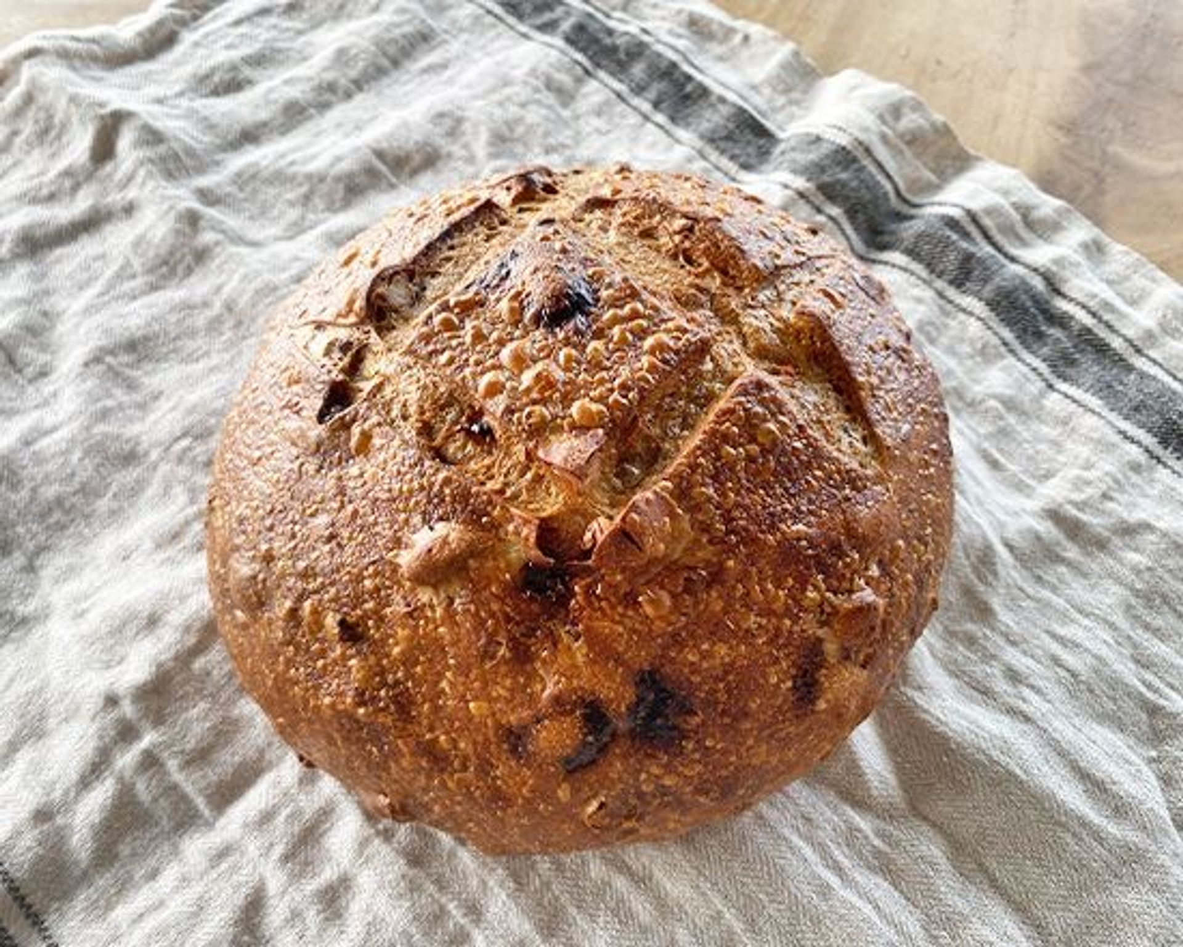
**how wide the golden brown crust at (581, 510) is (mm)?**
205 millimetres

